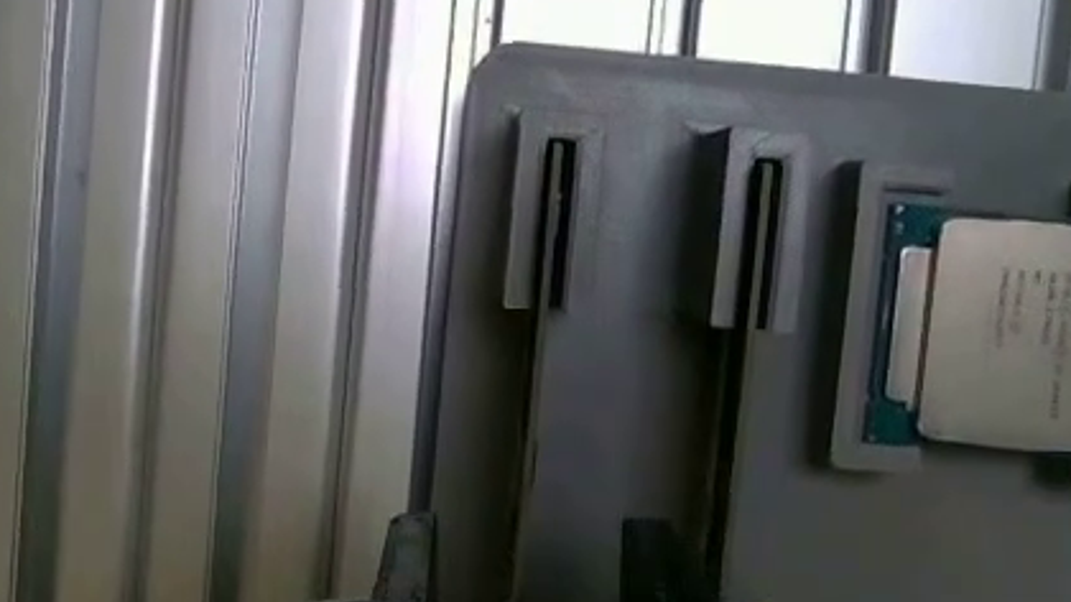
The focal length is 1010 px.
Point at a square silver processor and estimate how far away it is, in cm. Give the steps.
Position in the image: (1013, 332)
Edges: (1015, 447), (1042, 222)
Span in the image = √((1042 - 1015)² + (447 - 222)²) = 227 px
Actual span ≈ 4.2 cm
Distance from the camera = focal length · actual span / span in the image = 1010 · 4.2 / 227 = 18.7 cm
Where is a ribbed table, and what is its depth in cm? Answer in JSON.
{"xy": [19, 271], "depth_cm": 20.4}
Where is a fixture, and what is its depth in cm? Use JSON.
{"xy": [965, 577], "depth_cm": 19.9}
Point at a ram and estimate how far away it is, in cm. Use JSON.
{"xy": [521, 452], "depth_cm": 19.6}
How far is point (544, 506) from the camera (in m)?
0.199
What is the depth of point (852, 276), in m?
0.186
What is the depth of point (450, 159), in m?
0.205
